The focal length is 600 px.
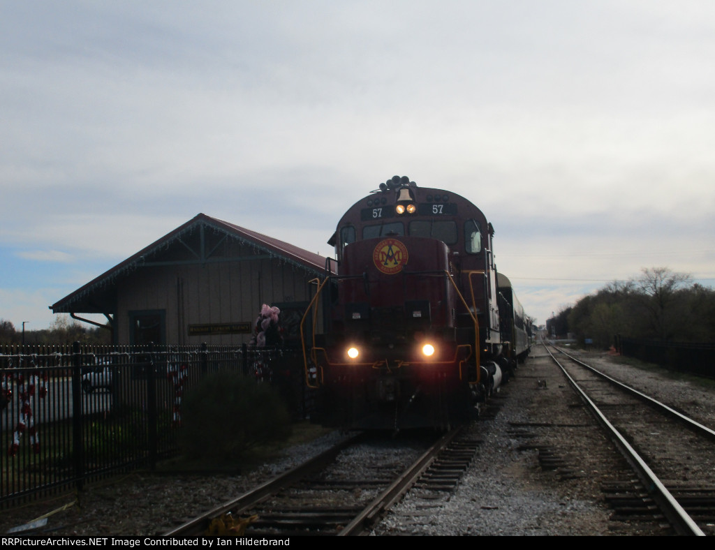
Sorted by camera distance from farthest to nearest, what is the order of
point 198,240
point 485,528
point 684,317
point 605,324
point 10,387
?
point 605,324, point 684,317, point 198,240, point 10,387, point 485,528

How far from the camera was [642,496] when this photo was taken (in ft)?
19.4

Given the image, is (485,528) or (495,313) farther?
(495,313)

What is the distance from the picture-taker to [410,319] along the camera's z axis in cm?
912

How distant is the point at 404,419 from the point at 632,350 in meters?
40.0

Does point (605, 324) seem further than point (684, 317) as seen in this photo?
Yes

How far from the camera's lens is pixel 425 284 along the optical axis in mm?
9477

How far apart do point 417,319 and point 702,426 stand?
5572mm

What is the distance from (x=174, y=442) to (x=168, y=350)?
1363mm

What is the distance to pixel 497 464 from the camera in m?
7.87

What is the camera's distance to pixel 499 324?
13461 mm

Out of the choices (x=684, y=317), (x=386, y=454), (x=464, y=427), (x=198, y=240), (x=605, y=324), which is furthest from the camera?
(x=605, y=324)

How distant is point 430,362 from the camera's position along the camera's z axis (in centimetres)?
885

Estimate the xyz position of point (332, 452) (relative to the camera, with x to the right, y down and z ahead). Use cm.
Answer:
(-35, 252, 849)

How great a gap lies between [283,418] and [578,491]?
4759mm

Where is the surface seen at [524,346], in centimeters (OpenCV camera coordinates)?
(862, 369, 3091)

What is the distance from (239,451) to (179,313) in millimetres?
8054

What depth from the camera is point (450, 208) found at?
10.9 m

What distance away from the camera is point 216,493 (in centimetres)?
657

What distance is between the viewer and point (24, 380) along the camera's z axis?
6.52m

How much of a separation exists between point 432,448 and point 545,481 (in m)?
1.94

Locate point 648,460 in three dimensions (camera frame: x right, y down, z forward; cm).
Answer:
(384, 245, 792)

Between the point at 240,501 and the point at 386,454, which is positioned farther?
the point at 386,454
